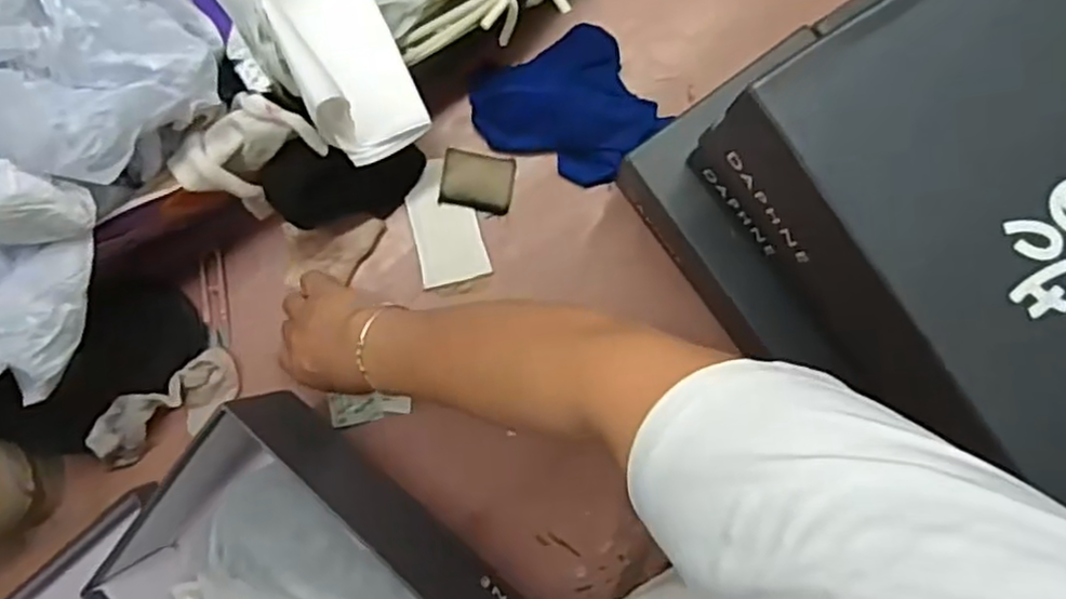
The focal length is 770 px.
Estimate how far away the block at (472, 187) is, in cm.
63.5
